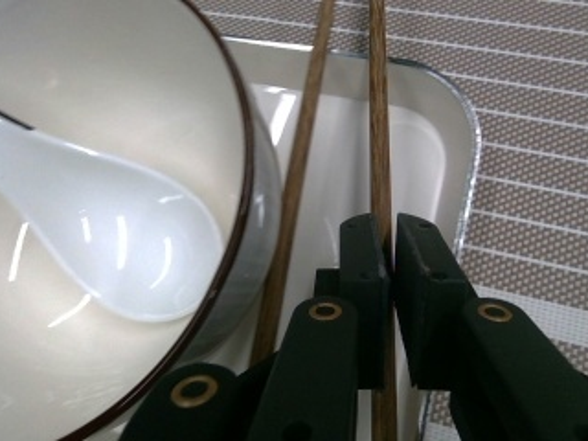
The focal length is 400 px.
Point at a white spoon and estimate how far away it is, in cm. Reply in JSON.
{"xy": [125, 228], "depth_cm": 12.2}
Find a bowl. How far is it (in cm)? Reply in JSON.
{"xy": [107, 76], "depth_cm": 11.7}
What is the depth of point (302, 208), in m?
0.146
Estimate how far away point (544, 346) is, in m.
0.061
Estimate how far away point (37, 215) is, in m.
0.115
